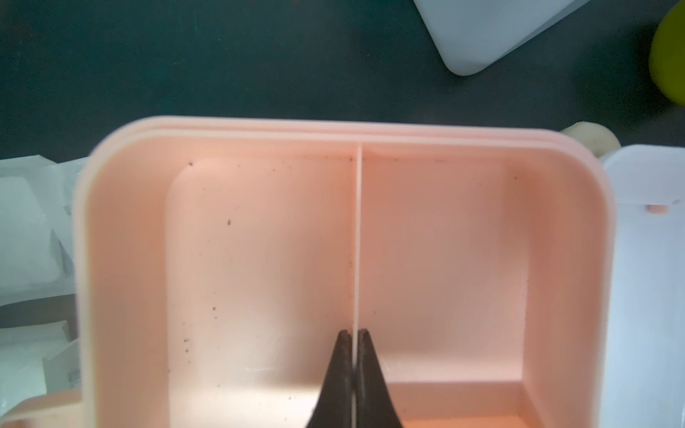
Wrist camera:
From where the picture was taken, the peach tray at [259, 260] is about 4 in away.
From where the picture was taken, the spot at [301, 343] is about 4 in away.
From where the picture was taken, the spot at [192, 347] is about 4 in away.
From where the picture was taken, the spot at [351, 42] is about 8 in away.
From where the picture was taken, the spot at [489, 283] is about 4 in away.
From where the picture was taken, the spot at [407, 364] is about 5 in away.
